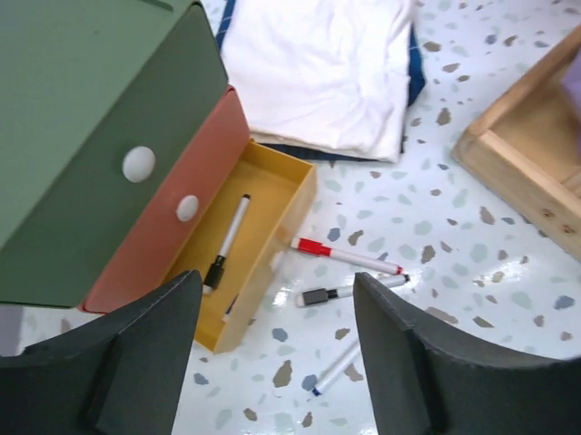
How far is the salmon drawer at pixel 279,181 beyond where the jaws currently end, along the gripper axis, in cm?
Approx. 21.0 cm.
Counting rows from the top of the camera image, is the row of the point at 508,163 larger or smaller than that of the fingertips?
The row number is smaller for the point at 508,163.
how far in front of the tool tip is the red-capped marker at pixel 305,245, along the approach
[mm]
Close to 139 mm.
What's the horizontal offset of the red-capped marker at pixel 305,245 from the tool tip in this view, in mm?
Something like 18 mm right.
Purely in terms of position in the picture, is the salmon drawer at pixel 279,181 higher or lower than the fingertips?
In the picture, the salmon drawer at pixel 279,181 appears higher than the fingertips.
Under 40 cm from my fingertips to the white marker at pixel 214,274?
Yes.
